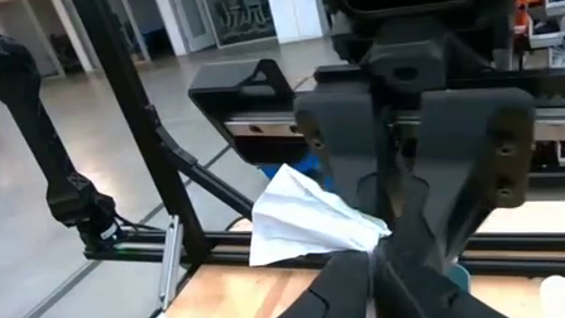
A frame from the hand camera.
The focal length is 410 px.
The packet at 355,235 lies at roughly 105 mm from the camera.
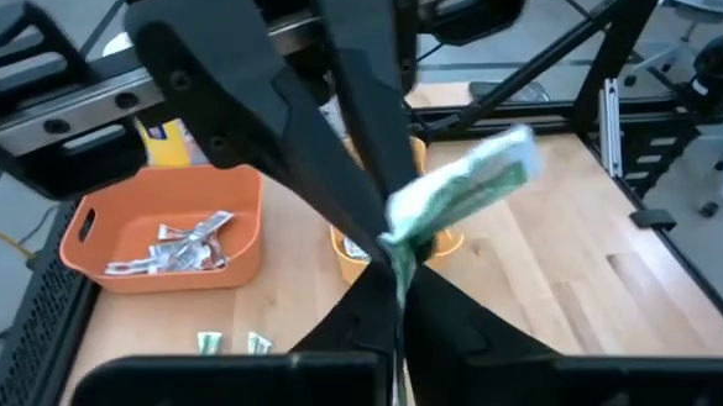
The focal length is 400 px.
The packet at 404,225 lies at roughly 85 mm from the camera.
